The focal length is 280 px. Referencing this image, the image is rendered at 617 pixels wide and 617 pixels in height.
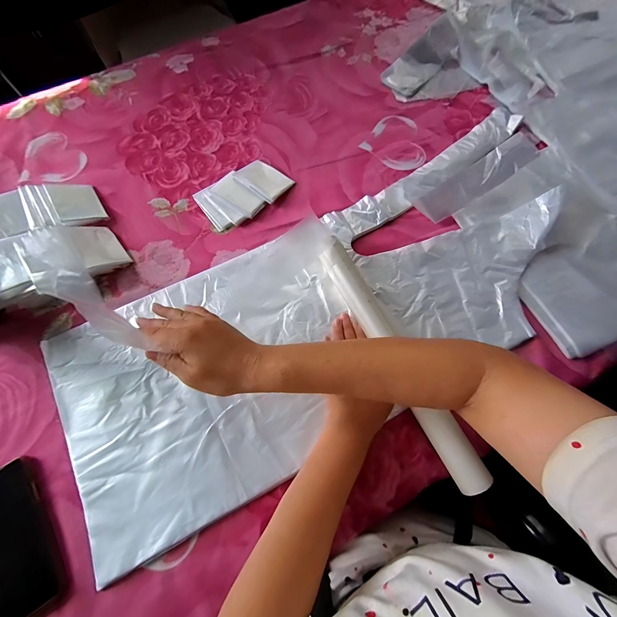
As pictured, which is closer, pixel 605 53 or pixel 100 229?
pixel 100 229

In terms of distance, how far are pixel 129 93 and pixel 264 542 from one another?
768mm

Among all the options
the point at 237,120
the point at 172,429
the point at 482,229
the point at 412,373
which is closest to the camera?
the point at 412,373

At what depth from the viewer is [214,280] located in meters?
0.43

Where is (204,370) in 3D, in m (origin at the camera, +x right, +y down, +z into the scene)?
(-0.093, 0.055, 0.254)

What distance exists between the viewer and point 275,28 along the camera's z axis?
23.70 inches

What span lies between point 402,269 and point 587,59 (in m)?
0.58

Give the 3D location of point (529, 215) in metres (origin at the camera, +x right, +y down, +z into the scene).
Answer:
(0.332, -0.139, 0.427)

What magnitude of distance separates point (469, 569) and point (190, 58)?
0.89m

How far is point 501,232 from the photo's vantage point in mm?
439

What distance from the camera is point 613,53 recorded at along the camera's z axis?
54.1 centimetres

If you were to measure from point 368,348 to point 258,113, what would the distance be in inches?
20.73

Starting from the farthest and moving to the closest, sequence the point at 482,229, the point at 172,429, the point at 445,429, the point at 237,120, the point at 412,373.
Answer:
the point at 237,120
the point at 482,229
the point at 172,429
the point at 445,429
the point at 412,373

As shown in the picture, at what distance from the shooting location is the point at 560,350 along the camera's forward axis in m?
0.40

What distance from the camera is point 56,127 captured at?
0.53m

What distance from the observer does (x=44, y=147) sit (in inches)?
20.38

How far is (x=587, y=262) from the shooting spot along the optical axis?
0.42m

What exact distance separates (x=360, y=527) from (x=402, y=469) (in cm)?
8.3

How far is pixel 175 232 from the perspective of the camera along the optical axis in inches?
18.20

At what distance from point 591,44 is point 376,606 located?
0.95m

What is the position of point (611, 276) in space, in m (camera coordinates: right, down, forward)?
(0.443, -0.047, 0.416)

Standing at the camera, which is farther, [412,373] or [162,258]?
[162,258]

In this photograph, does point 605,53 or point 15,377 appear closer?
point 15,377
